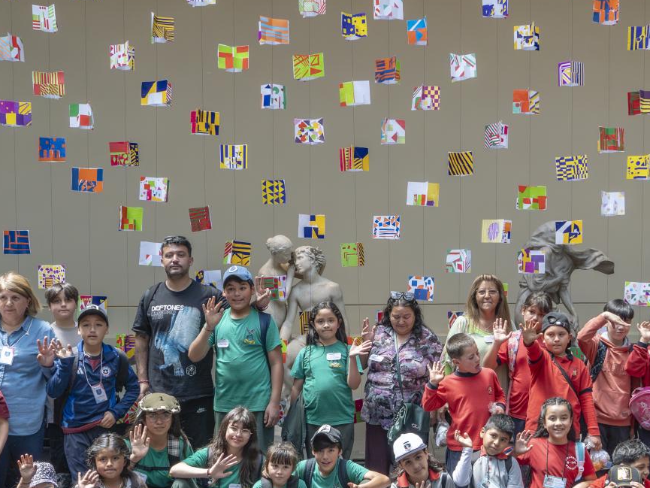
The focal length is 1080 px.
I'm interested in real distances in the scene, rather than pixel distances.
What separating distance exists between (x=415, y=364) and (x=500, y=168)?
319 centimetres

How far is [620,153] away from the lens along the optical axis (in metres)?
9.14

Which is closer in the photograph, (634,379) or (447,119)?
(634,379)

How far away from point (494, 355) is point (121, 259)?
4.07 metres

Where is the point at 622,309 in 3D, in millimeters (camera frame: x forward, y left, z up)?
(6471, -1809, -397)

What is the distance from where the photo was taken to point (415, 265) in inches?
365

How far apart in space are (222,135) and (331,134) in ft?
3.00

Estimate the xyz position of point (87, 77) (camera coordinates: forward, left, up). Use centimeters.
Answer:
(921, 200, 141)

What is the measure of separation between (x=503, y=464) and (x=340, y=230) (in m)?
3.61

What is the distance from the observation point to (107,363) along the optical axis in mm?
6438

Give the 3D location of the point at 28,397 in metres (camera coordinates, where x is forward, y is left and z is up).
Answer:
(6.16, 1.66, -0.86)

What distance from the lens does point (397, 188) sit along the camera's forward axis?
9205 millimetres

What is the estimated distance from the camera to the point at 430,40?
9.14 metres

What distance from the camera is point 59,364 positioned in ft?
20.5

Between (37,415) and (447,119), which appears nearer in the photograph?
(37,415)

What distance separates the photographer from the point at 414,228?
925 centimetres

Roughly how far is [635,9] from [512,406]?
428 centimetres

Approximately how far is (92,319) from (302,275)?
5.97ft

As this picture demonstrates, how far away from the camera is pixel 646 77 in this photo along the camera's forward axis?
912cm

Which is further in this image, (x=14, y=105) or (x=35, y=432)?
(x=14, y=105)

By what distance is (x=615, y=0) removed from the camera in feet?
25.6
